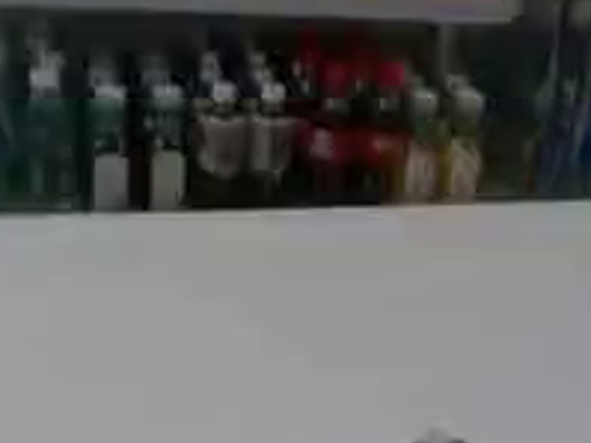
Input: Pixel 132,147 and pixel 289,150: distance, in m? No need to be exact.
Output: 0.21
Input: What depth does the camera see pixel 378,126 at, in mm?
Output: 1374
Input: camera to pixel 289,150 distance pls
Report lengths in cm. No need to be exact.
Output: 136
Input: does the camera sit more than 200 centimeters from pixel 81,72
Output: No.
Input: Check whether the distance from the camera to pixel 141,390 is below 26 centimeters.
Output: No.
